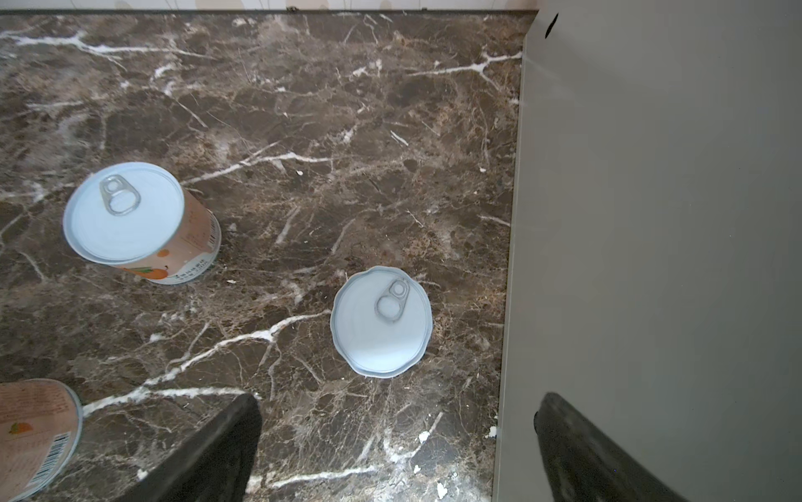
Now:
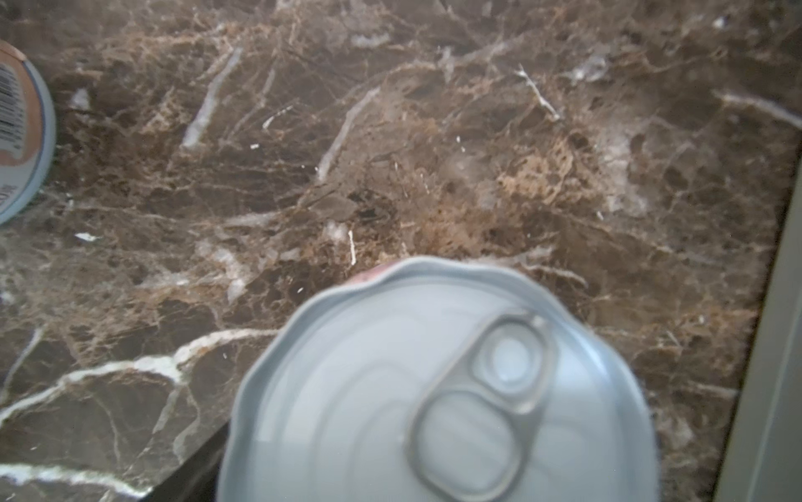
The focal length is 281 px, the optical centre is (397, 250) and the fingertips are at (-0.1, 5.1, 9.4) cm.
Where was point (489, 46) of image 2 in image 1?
[395, 202]
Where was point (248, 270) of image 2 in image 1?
[303, 290]
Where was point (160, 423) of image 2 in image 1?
[262, 361]
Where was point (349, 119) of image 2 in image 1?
[344, 230]
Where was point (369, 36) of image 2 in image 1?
[350, 200]
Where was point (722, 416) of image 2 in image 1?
[499, 335]
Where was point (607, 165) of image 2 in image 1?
[443, 242]
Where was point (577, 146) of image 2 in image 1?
[431, 236]
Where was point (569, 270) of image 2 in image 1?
[433, 281]
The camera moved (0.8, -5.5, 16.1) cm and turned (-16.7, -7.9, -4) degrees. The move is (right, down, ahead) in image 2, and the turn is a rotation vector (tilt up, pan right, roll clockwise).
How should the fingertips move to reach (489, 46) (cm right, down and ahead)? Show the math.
Match in image 1: (395, 202)
Lens distortion: small
With the camera's turn undone = (395, 202) rotated by (16.7, 7.9, 4) degrees = (443, 111)
Parallax in y = 111 − 46 = 65 px
Pixels from centre = 111 − 250 = -139 px
Depth = (focal length × move down − pixels from centre × move ahead) / parallax = (281 × (-5.5) − (-139) × 16.1) / 65 = (-1545.5 − (-2237.9)) / 65 = 692.4 / 65 = 10.7 cm
Right of the camera ≈ 3.5 cm
Down from the camera ≈ -7.3 cm
From the fingertips = (right, down, depth) − fingertips = (3.5, -7.3, 10.7) − (-0.1, 5.1, 9.4) = (3.6, -12.4, 1.3) cm
Between the fingers? no
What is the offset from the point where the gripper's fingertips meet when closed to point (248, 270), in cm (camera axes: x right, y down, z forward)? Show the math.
Match in image 1: (303, 290)
Lens distortion: small
With the camera's turn undone = (303, 290) rotated by (16.7, 7.9, 4) degrees = (345, 202)
Parallax in x = 345 − 248 = 97 px
Pixels from centre = 345 − 397 = -52 px
Depth = (focal length × move right − pixels from centre × move ahead) / parallax = (281 × 0.8 − (-52) × 16.1) / 97 = (224.8 − (-837.2)) / 97 = 1062 / 97 = 10.9 cm
Right of the camera = (x − centre x) × depth / focal length = (248 − 397) × 10.9 / 281 = -5.8 cm
Down from the camera = (y − centre y) × depth / focal length = (270 − 250) × 10.9 / 281 = 0.8 cm
From the fingertips = (right, down, depth) − fingertips = (-5.8, 0.8, 10.9) − (-0.1, 5.1, 9.4) = (-5.7, -4.3, 1.5) cm
Between the fingers? no
